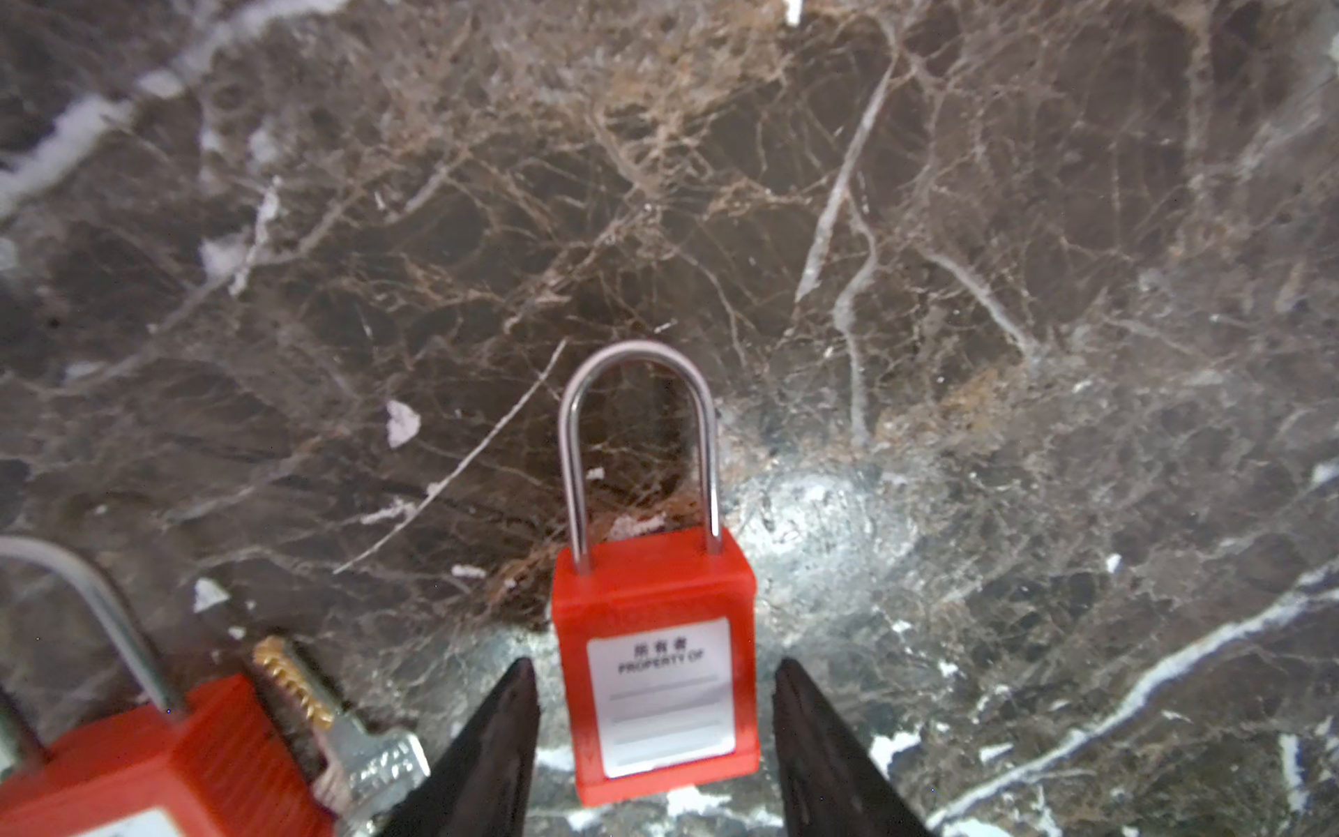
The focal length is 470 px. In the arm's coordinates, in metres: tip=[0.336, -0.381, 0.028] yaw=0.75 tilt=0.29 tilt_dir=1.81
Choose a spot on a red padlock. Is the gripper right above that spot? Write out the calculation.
Red padlock: pixel (653, 602)
Where the gripper would land: (647, 689)
Error right in the picture ≈ 0.001 m
Error up in the picture ≈ 0.021 m
Picture right, in the arm's axes = (cos(yaw), sin(yaw)) = (cos(0.75), sin(0.75)) = (0.732, 0.682)
Picture up, in the arm's axes = (-sin(yaw), cos(yaw)) = (-0.682, 0.732)
Move = error right × picture right + error up × picture up = 0.001 × (0.732, 0.682) + 0.021 × (-0.682, 0.732) = (-0.014, 0.016) m
Goal = tip + move = (0.336, -0.381) + (-0.014, 0.016) = (0.322, -0.365) m
Distance to move = √((-0.014)² + 0.016²) = 0.021 m
Lined up (within 0.02 m)? 0.021 ≥ 0.02, so no
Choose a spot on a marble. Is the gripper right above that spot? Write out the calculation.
Marble: pixel (942, 290)
Where the gripper would land: (647, 689)
Error right in the picture ≈ 0.068 m
Error up in the picture ≈ 0.073 m
Picture right, in the arm's axes = (cos(yaw), sin(yaw)) = (cos(0.75), sin(0.75)) = (0.732, 0.682)
Picture up, in the arm's axes = (-sin(yaw), cos(yaw)) = (-0.682, 0.732)
Move = error right × picture right + error up × picture up = 0.068 × (0.732, 0.682) + 0.073 × (-0.682, 0.732) = (0.000, 0.100) m
Goal = tip + move = (0.336, -0.381) + (0.000, 0.100) = (0.336, -0.281) m
Distance to move = √(0.000² + 0.100²) = 0.100 m
Lined up (within 0.02 m)? 0.100 ≥ 0.02, so no
